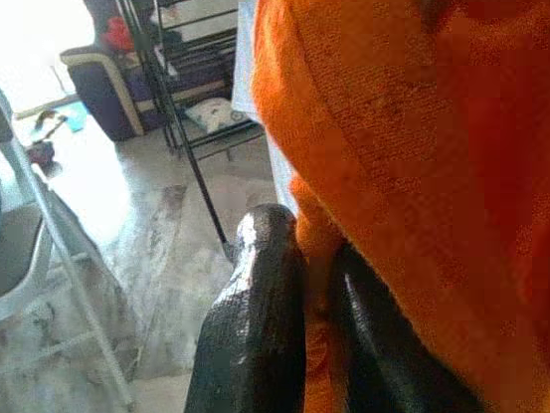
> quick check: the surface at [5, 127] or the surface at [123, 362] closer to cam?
The surface at [5, 127].
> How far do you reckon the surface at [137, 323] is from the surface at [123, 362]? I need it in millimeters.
119 mm.
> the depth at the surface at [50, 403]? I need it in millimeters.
974 mm.
